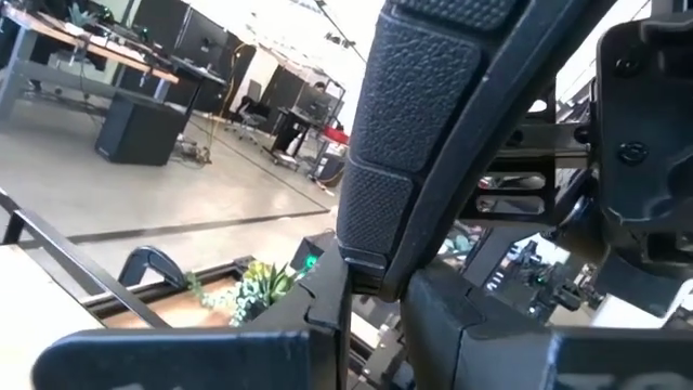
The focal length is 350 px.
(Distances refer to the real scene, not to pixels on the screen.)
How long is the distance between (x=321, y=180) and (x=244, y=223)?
7.609 ft

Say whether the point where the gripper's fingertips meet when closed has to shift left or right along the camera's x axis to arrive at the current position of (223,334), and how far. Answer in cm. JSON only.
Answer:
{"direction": "left", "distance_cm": 2.3}

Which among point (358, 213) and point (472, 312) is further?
point (358, 213)

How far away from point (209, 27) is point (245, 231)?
2.73 m

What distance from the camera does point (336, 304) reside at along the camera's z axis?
0.216 feet

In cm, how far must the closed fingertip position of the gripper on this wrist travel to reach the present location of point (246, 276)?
52.3

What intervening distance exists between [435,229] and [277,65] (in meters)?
5.17

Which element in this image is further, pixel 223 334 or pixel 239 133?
pixel 239 133

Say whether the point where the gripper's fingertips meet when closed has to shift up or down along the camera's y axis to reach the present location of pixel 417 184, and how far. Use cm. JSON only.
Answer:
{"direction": "up", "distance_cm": 2.2}

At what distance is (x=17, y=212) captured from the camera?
0.898 ft

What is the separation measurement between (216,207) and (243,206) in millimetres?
356

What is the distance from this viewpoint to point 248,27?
463.1 cm

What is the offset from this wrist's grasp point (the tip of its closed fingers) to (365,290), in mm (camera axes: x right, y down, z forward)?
(-6, 6, -16)

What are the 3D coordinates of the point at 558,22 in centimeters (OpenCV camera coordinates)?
(3.4, -2.8, 5.6)

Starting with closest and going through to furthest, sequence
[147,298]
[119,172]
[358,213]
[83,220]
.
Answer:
[358,213] → [147,298] → [83,220] → [119,172]

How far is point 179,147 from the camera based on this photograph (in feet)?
13.24

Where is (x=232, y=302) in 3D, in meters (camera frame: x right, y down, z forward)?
(-0.193, 0.173, 0.578)

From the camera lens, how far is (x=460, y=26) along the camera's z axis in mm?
61

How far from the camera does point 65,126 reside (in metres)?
3.18

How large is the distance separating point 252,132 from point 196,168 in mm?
1431

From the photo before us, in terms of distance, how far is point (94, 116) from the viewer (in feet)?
11.73

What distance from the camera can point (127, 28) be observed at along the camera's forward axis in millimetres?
3340

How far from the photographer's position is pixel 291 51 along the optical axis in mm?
4774

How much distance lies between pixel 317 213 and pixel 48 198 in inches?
110.12

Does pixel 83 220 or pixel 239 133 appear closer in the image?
pixel 83 220

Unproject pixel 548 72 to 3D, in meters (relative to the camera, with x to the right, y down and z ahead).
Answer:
(0.035, -0.022, 0.061)

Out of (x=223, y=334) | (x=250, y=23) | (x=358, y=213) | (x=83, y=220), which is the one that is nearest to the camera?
(x=223, y=334)
